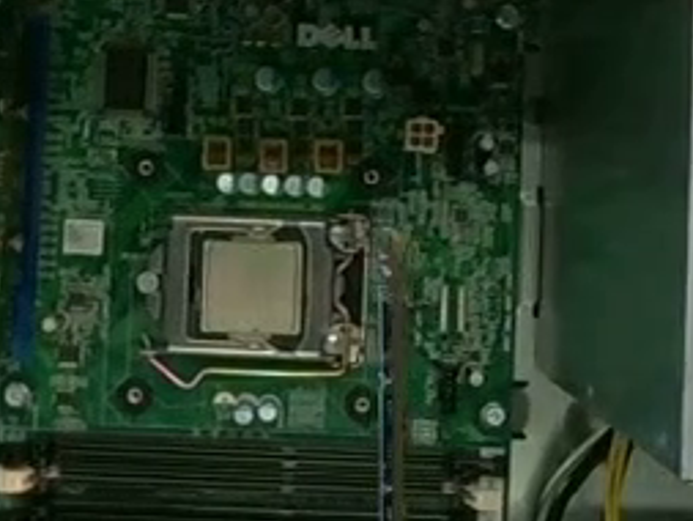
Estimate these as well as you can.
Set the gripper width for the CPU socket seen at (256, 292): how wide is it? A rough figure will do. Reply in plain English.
The width of the CPU socket seen at (256, 292) is 66 millimetres.
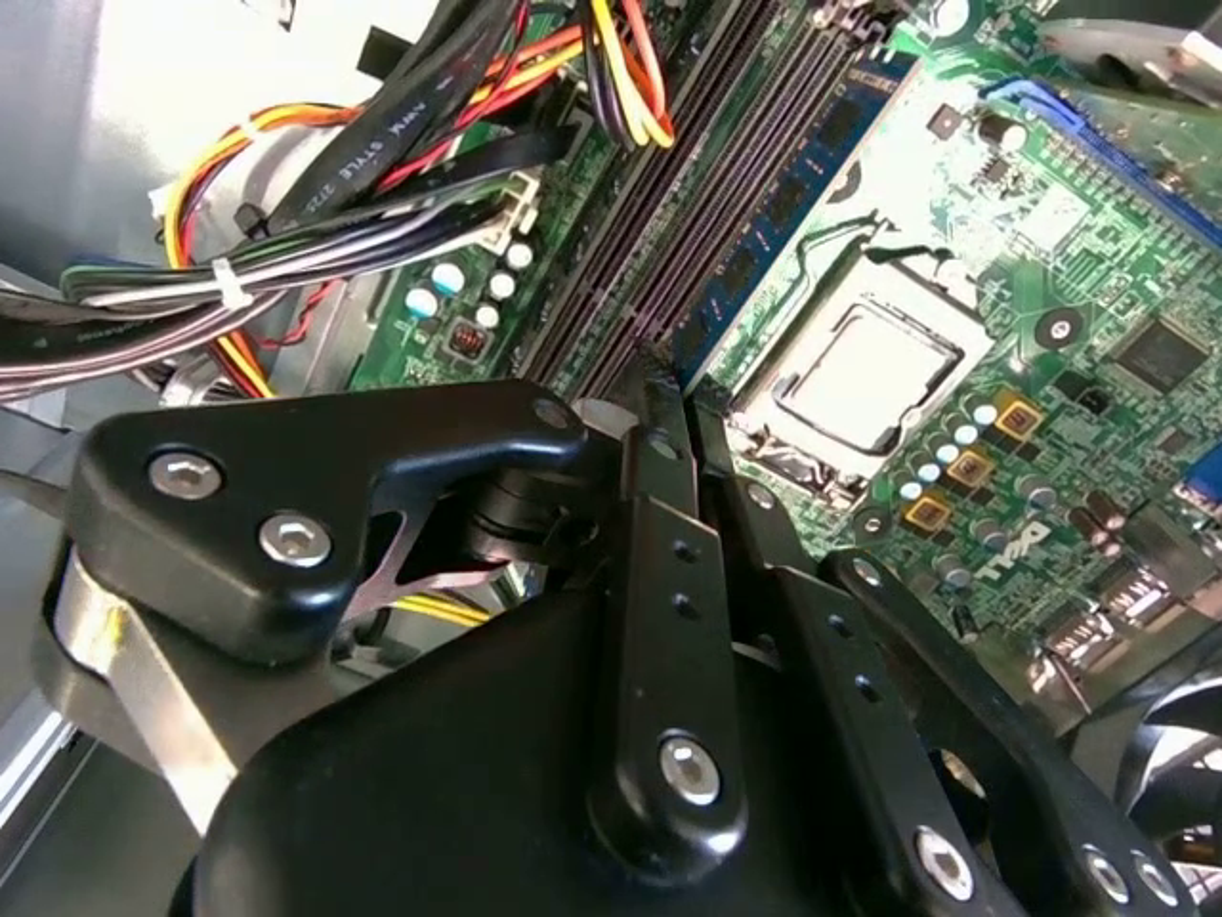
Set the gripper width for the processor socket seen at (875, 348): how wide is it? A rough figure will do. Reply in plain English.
The width of the processor socket seen at (875, 348) is 60 millimetres.
